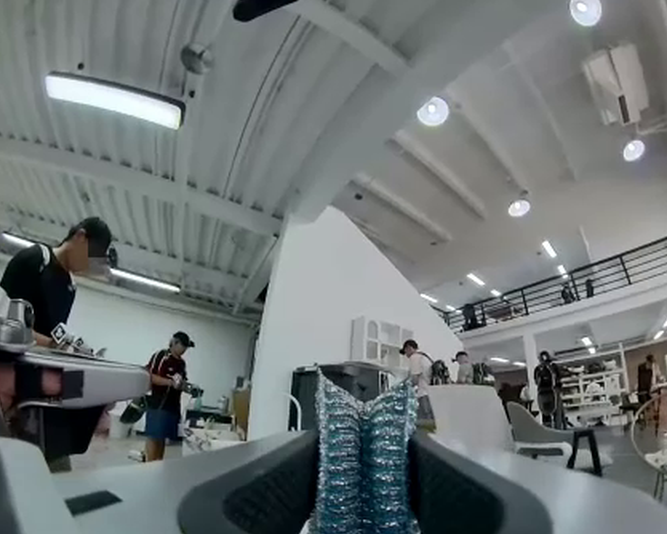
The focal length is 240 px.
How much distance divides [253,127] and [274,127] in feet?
0.514

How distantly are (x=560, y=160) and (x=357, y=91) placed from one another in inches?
213.72

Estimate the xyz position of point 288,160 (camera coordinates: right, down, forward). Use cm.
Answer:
(-38.1, -88.8, 200.1)

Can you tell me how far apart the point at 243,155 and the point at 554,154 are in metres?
5.850

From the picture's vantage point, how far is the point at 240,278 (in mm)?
3890

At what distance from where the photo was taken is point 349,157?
5.305 ft

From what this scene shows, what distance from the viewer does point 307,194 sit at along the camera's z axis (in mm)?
1963

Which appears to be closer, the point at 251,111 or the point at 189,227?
the point at 251,111

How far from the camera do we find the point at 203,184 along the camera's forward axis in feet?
7.377

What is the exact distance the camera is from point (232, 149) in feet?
6.284

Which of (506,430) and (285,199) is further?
(285,199)

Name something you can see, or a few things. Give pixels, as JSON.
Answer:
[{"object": "steel-mesh scrubber", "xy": [362, 510]}]

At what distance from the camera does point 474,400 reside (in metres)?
0.930

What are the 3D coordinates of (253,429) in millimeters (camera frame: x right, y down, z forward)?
(-571, 1046, 1353)

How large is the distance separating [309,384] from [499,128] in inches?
215.78

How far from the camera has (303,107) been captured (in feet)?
5.238

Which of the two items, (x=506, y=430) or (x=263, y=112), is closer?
(x=506, y=430)

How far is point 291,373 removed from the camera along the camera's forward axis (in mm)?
1623
